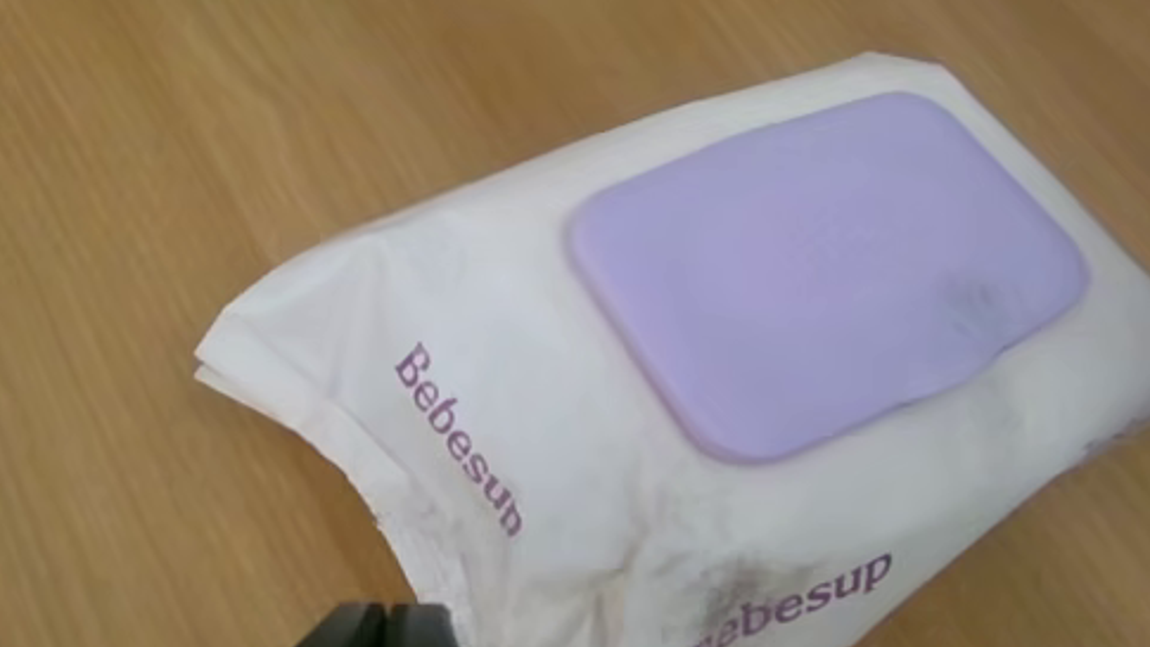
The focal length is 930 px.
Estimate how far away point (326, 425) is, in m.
0.20
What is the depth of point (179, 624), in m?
0.21
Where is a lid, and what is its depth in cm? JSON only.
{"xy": [821, 268], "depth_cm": 18.9}
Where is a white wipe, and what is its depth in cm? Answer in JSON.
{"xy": [639, 586], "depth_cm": 16.4}
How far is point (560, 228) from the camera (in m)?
0.19
